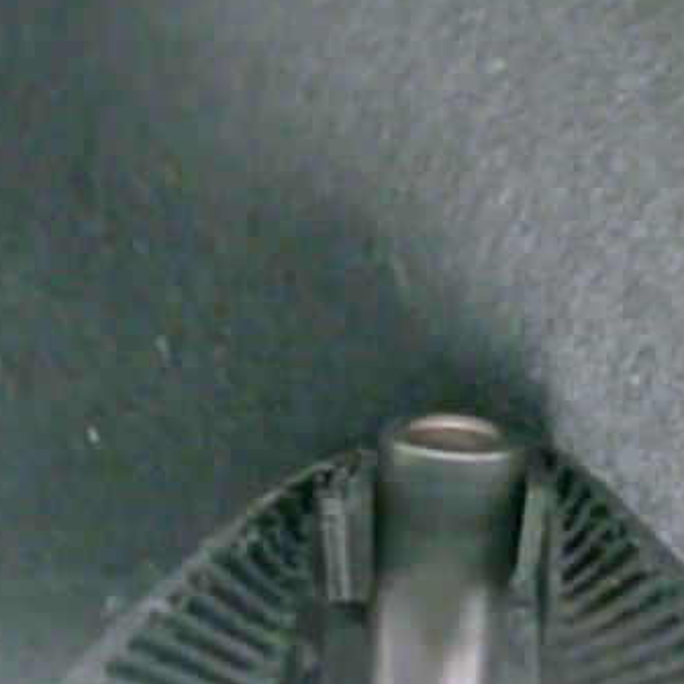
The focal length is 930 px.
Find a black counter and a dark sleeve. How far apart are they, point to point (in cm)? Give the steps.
Black counter: pixel (201, 107), depth ~ 13.8 cm
Dark sleeve: pixel (440, 623), depth ~ 12.3 cm
Difference in the image plane ~ 8.0 cm
Depth difference = 13.8 - 12.3 = 1.5 cm
Straight-line distance = sqrt(difference in the image plane**2 + depth difference**2) = sqrt(8.0**2 + 1.5**2) = 8.1 cm
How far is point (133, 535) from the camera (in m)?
0.16
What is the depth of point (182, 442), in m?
0.15
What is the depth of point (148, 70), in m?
0.14
